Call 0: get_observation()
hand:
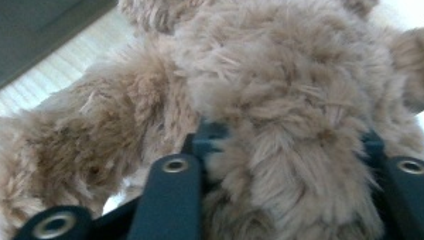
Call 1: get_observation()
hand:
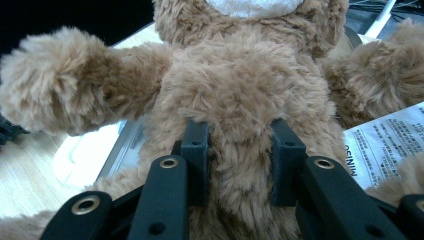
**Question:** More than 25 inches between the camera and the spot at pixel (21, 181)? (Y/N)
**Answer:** N

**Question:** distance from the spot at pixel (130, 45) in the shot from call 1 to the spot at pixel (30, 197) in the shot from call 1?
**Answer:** approximately 12.2 inches

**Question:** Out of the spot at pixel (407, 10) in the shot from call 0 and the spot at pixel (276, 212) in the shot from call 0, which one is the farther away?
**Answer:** the spot at pixel (407, 10) in the shot from call 0

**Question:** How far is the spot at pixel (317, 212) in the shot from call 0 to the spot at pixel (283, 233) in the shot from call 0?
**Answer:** approximately 0.3 inches

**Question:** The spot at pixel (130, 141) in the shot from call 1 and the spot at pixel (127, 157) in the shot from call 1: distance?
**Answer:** approximately 0.8 inches

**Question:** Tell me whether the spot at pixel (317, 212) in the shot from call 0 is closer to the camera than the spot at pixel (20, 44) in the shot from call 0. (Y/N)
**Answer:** Y

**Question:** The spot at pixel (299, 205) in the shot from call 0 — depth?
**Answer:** approximately 2.6 inches

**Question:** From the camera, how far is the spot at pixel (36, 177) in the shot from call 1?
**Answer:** approximately 10.6 inches

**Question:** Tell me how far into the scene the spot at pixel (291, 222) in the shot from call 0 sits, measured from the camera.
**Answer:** approximately 2.5 inches

